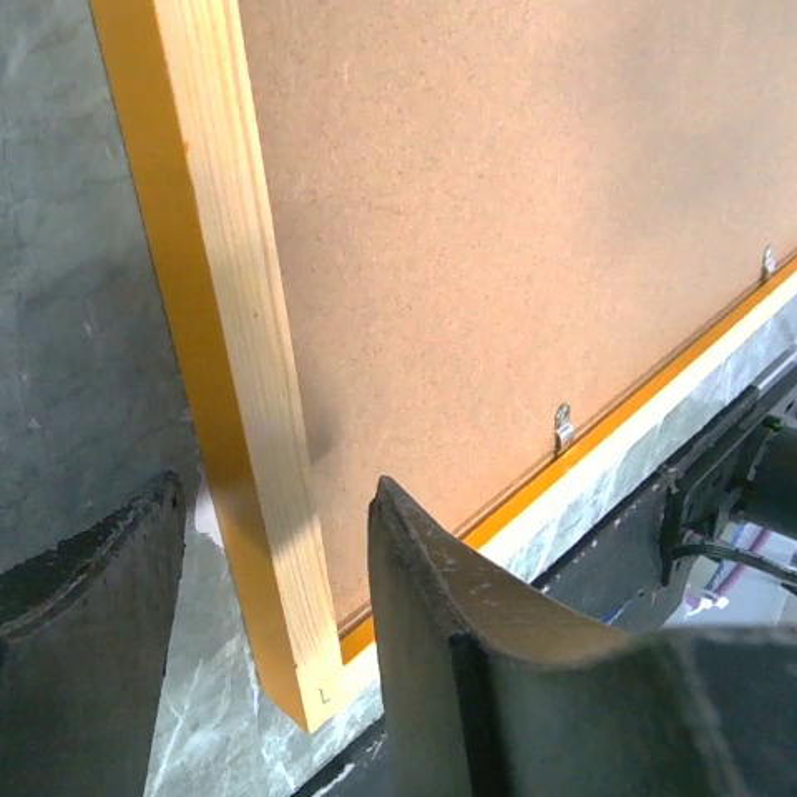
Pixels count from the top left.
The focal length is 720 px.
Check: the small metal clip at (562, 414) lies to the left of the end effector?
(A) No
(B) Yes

A

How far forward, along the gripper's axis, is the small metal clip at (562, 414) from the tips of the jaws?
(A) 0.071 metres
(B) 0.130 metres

A

